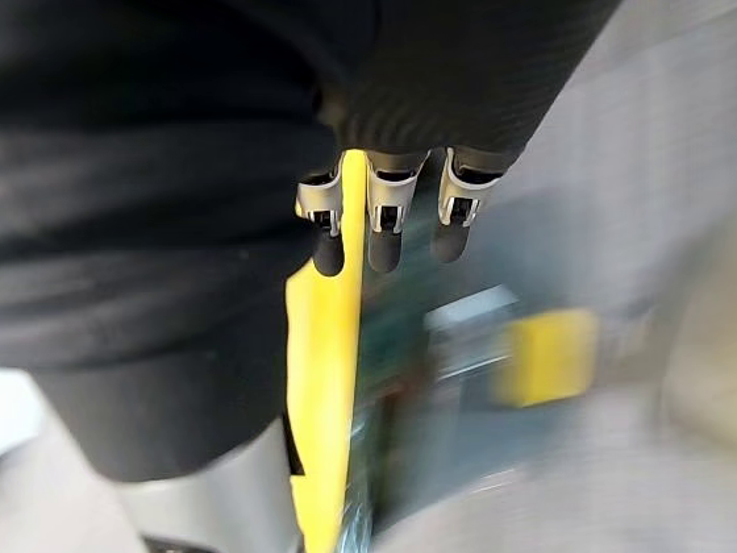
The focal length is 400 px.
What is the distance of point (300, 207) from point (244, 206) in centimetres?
7.8

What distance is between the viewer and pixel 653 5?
574 millimetres

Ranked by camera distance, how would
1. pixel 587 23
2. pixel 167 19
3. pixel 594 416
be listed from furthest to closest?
1. pixel 594 416
2. pixel 587 23
3. pixel 167 19

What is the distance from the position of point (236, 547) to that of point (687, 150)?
66.0cm

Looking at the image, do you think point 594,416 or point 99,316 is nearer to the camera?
point 99,316

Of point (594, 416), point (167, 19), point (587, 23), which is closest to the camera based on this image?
point (167, 19)

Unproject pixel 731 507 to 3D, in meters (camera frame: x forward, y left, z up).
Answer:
(0.425, -0.397, -0.253)

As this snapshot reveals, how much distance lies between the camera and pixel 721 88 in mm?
506

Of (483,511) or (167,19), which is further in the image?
(483,511)

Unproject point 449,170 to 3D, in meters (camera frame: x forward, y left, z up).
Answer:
(0.131, -0.026, 0.035)

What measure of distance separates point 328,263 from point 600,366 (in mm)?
513

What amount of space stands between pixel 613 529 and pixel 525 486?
0.109 metres

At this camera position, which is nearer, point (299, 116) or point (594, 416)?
point (299, 116)

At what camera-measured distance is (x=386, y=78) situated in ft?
0.209

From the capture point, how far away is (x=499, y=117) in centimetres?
8.1

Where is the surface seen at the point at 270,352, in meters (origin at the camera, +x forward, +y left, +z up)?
(0.065, 0.016, -0.012)

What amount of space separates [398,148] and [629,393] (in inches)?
21.97

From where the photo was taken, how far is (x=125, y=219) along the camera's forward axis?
4.5cm

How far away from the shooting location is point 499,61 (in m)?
0.066

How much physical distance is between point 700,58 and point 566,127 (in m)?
0.172

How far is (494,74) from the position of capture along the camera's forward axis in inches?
2.72

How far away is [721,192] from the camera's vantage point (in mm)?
487

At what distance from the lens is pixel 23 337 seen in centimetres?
4.7
